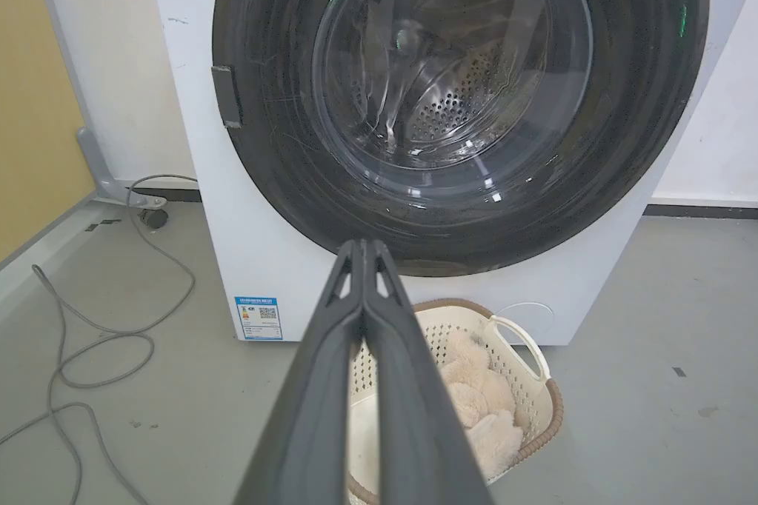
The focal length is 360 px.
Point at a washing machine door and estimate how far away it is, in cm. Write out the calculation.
Location: (270, 157)
Edge pixels: (224, 124), (676, 124)
Apparent size = 676 − 224 = 452 px
Real size ≈ 49.3 cm
Distance from the camera = focal length × real size / apparent size = 360 × 49.3 / 452 = 39.3 cm
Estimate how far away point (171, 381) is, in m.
0.625
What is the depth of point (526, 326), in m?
0.640
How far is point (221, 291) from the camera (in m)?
0.808
